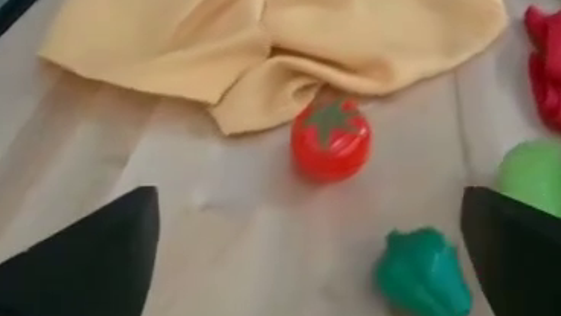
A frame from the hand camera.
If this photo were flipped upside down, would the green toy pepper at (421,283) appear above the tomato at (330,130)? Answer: Yes.
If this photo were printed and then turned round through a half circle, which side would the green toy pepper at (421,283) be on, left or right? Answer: Left.
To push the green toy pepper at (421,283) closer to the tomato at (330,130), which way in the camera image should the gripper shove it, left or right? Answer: Left.
